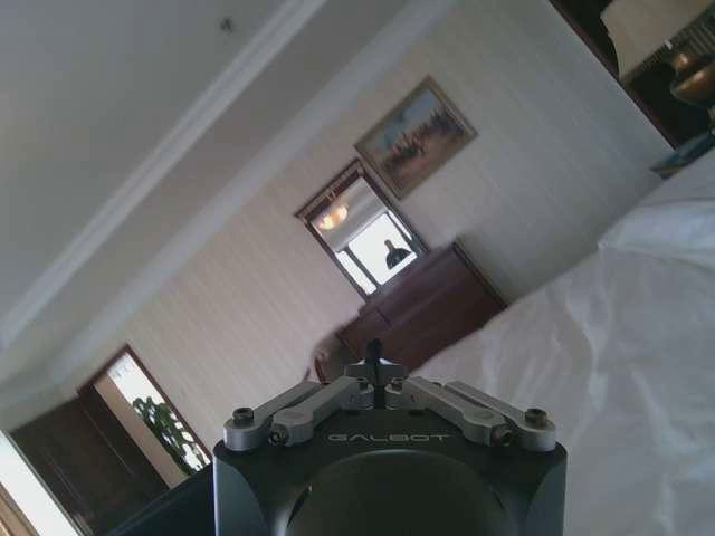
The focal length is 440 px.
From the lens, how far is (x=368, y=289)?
374.2 cm

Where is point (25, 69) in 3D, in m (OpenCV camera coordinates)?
(-1.369, -0.847, 1.814)

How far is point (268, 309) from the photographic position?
4057 mm

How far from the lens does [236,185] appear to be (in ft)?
12.688

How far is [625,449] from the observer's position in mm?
612

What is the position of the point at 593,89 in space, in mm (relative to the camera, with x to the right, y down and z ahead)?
(1751, -1327, 3156)

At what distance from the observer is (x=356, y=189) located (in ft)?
12.027

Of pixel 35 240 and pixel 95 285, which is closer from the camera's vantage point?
pixel 35 240

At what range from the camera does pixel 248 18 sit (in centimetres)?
247.3

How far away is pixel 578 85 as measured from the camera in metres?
3.178

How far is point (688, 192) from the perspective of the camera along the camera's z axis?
1.178m

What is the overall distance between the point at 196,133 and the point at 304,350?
207.1 centimetres

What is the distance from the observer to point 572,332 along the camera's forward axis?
1.056m

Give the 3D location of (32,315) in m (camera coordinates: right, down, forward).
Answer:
(-2.512, 0.341, 3.409)

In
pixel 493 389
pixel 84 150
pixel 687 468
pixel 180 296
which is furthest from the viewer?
pixel 180 296

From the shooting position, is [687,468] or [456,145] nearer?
[687,468]

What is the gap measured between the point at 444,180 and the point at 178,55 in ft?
6.859

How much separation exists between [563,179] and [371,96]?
163.8cm

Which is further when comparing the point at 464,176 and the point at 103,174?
the point at 464,176

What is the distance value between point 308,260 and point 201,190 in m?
1.072

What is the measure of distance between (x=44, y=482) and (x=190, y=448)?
1.305m

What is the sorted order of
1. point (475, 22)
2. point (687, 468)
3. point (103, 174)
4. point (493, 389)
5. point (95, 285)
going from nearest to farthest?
point (687, 468), point (493, 389), point (103, 174), point (475, 22), point (95, 285)

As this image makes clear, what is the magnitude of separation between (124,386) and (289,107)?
3.512 m
